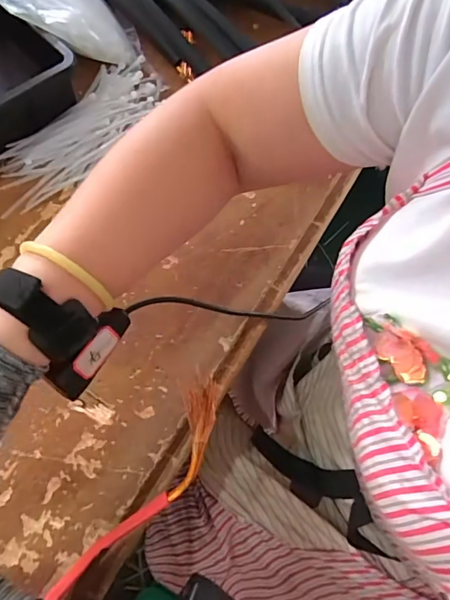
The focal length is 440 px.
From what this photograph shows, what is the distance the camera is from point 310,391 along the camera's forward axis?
475 mm

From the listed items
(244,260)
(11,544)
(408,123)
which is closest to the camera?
(408,123)

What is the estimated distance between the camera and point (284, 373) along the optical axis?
530mm

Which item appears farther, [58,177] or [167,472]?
[58,177]

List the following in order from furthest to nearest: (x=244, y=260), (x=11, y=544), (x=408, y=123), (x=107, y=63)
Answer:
(x=107, y=63) > (x=244, y=260) > (x=11, y=544) > (x=408, y=123)

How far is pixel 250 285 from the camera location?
1.337 ft

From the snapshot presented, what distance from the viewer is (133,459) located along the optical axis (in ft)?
1.171

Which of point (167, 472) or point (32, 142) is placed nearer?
point (167, 472)

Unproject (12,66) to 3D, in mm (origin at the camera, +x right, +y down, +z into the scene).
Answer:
(-236, -260, 471)

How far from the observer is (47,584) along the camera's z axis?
32.7cm

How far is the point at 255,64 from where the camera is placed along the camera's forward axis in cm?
27.9

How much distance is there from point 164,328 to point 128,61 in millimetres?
310

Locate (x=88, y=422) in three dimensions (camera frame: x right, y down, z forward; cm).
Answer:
(-11.1, 9.9, 36.7)

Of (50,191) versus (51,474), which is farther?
(50,191)

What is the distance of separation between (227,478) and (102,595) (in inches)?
6.22

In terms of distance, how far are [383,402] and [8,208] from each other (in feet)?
1.261

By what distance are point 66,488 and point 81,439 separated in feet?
0.118

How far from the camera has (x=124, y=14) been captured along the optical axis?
19.50 inches

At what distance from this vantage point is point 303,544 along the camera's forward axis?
0.425 meters

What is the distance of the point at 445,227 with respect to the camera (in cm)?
21.1

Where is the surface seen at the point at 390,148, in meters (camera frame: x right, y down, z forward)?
(0.102, -0.094, 0.262)

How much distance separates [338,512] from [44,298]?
13.13 inches

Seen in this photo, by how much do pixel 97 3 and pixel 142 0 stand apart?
60 millimetres
